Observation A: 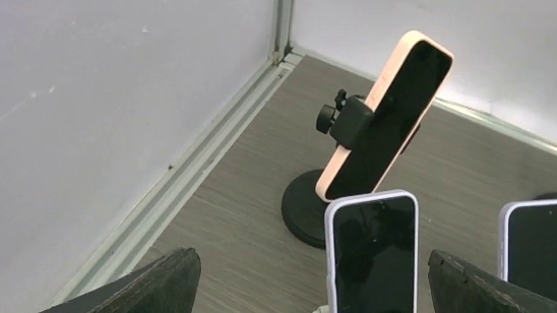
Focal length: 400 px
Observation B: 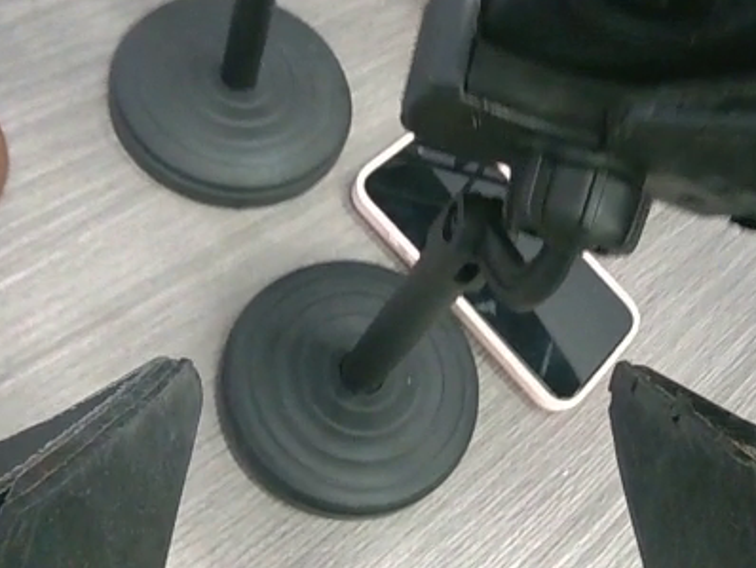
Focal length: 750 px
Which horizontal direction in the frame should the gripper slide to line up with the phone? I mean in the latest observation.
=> right
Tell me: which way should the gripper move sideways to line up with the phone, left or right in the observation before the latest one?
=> right
